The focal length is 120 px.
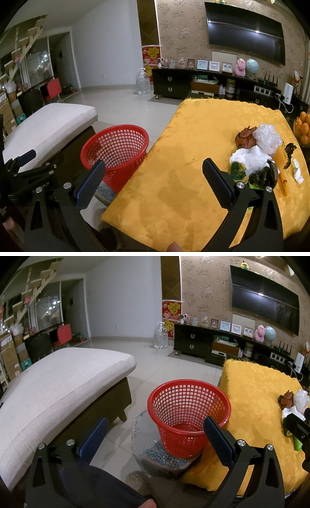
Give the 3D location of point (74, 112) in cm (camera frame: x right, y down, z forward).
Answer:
(-41.0, -7.5, 51.2)

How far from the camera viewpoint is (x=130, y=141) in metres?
0.420

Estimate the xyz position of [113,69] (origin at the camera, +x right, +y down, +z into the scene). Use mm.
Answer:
(-880, -1244, 2249)

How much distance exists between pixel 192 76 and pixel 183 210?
4.787 feet

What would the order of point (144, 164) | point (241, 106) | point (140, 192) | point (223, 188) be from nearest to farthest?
point (223, 188) → point (140, 192) → point (144, 164) → point (241, 106)

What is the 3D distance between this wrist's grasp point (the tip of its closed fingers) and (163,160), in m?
0.156

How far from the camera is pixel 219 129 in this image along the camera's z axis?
358 mm

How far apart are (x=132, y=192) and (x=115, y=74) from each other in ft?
8.404

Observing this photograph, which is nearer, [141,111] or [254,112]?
[254,112]

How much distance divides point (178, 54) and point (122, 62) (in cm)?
113.5

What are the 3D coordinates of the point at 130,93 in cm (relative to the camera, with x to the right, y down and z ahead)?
(-42.8, -61.4, 205.4)

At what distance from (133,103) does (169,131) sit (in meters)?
1.359

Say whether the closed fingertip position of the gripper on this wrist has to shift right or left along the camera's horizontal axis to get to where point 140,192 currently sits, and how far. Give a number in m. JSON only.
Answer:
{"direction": "left", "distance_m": 0.029}

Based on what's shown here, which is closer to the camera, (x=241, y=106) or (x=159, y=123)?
(x=241, y=106)

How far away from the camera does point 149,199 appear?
197 millimetres

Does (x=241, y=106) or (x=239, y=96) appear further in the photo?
(x=239, y=96)

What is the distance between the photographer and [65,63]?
2.807 metres

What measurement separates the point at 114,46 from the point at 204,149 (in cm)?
251.6

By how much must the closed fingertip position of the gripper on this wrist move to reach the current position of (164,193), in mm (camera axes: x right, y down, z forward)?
(19, 92, 76)

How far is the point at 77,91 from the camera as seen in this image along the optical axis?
308.5 cm

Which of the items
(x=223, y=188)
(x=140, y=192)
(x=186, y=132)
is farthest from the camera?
(x=186, y=132)

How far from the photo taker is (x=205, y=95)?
4.411 ft

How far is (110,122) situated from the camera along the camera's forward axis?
50.40 inches

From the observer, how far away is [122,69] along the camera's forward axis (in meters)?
2.148

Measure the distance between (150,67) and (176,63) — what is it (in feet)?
2.061

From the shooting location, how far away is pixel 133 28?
1539 millimetres

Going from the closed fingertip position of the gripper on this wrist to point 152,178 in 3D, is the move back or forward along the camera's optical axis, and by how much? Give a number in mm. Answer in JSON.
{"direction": "forward", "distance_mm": 110}
